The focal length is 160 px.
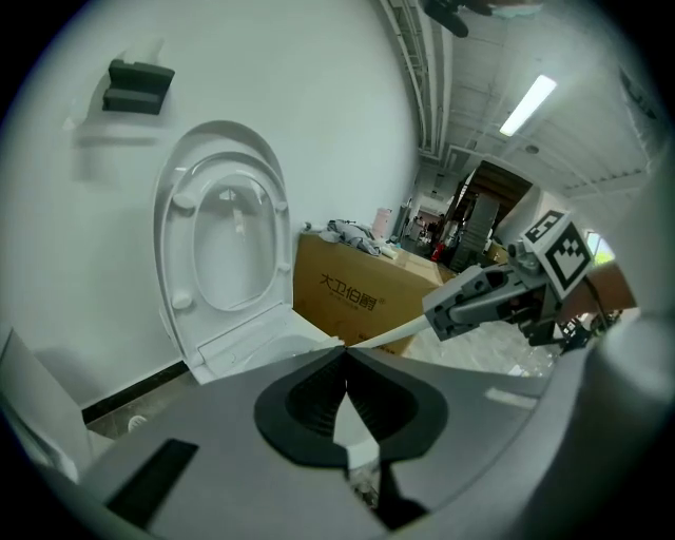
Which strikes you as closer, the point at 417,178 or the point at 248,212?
the point at 248,212

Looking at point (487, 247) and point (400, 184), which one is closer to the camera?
point (400, 184)

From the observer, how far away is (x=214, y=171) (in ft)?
0.77

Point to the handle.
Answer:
[384, 338]

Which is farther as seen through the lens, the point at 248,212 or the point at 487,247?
the point at 487,247

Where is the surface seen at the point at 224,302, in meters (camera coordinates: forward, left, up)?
(0.371, 0.311, -0.090)

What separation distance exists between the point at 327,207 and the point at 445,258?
3338mm

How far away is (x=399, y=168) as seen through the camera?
2.05 meters

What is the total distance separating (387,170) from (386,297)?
1659 mm

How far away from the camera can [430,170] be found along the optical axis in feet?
12.97

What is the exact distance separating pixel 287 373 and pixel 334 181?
3.607 feet

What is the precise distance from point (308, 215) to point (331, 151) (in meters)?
0.41

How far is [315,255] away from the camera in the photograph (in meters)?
0.90

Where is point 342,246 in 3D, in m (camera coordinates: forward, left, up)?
(0.807, -0.015, 0.116)

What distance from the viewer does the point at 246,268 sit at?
43.1 centimetres

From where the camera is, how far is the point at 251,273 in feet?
1.47

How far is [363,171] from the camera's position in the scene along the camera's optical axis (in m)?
1.23

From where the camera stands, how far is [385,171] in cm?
164.0
